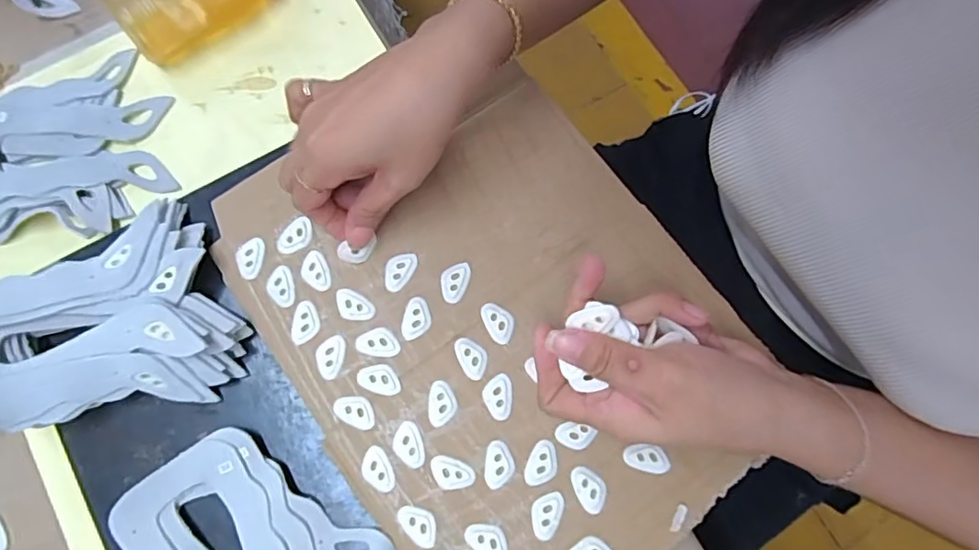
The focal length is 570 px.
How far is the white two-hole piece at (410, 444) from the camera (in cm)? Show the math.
Opposite edges: (404, 421), (417, 468)
True size ~ 2.8 cm
Size in pixels = sqrt((417 - 404)**2 + (468 - 421)**2) = 49 px
Distance from the camera = focal length * true size / size in pixels = 570 * 2.8 / 49 = 32.6 cm
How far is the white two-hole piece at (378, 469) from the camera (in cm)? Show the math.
Opposite edges: (368, 449), (388, 492)
True size ~ 2.7 cm
Size in pixels = sqrt((388 - 368)**2 + (492 - 449)**2) = 47 px
Distance from the camera = focal length * true size / size in pixels = 570 * 2.7 / 47 = 32.7 cm
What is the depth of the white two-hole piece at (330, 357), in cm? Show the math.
Opposite edges: (336, 335), (326, 380)
True size ~ 2.7 cm
Size in pixels = sqrt((336 - 326)**2 + (380 - 335)**2) = 46 px
Distance from the camera = focal length * true size / size in pixels = 570 * 2.7 / 46 = 33.5 cm
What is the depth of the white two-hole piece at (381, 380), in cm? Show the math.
Opposite edges: (356, 380), (399, 380)
True size ~ 2.5 cm
Size in pixels = 399 - 356 = 43 px
Distance from the camera = focal length * true size / size in pixels = 570 * 2.5 / 43 = 33.1 cm
